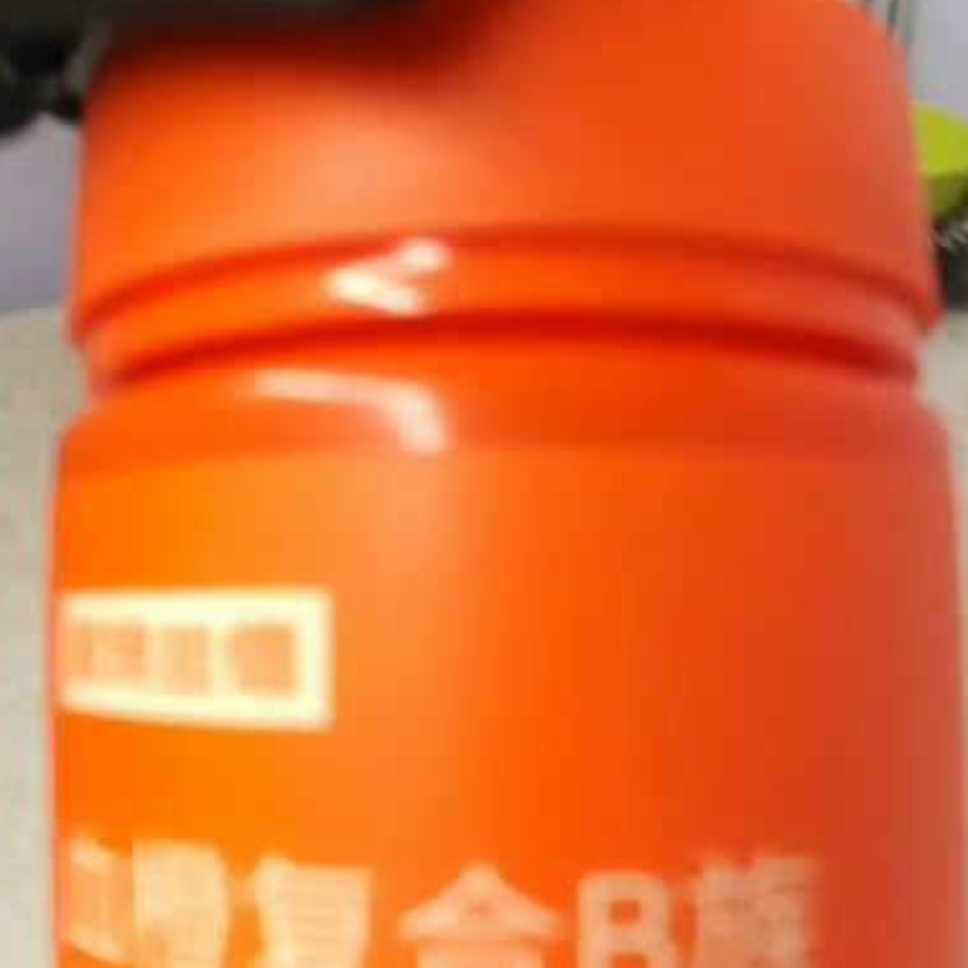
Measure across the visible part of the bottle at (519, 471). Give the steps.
Actual size ≈ 4.3 cm
Edges: (62, 471), (948, 471)
Apparent size = 948 - 62 = 886 px
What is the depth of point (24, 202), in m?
0.711
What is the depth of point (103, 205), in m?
0.062
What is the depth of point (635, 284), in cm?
5.2
